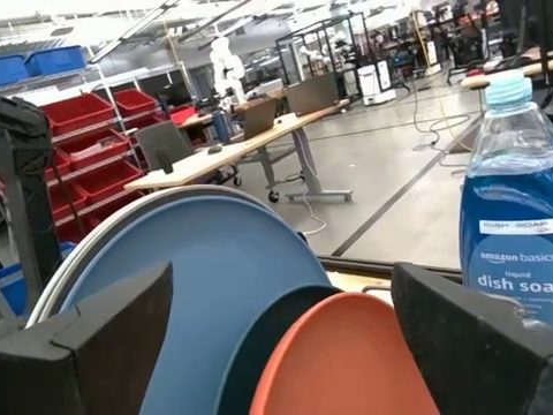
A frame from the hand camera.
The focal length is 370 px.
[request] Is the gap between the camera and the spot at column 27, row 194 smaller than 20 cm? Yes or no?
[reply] No
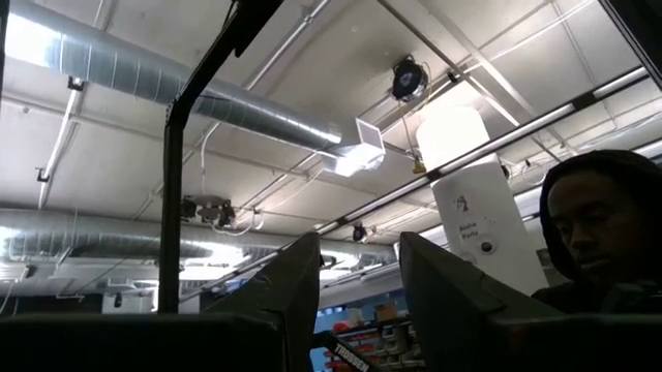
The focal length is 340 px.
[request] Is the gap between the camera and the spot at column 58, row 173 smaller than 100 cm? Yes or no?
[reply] No
